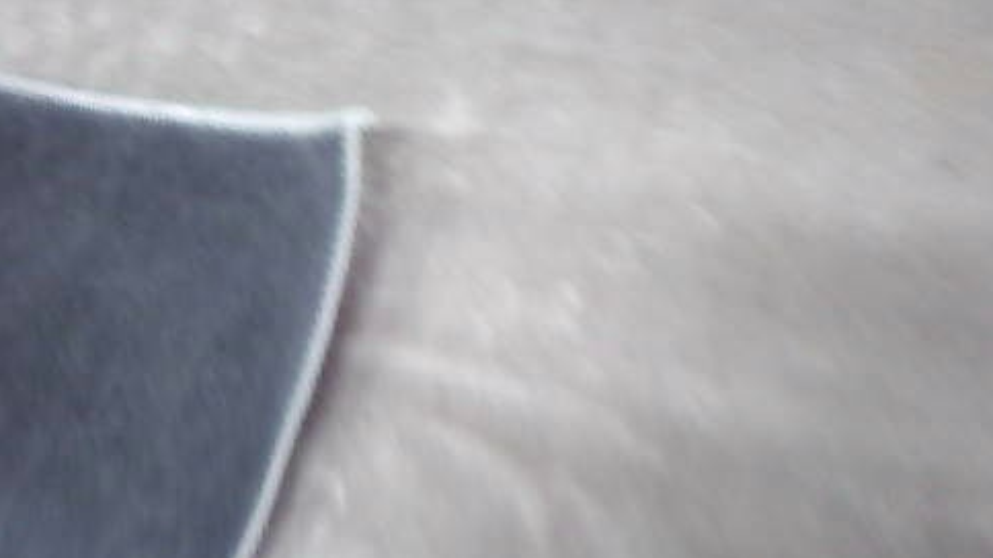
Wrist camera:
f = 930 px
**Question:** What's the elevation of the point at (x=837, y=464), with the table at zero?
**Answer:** Its height is 0.0cm.

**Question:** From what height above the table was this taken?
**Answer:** It's 23.9cm up.

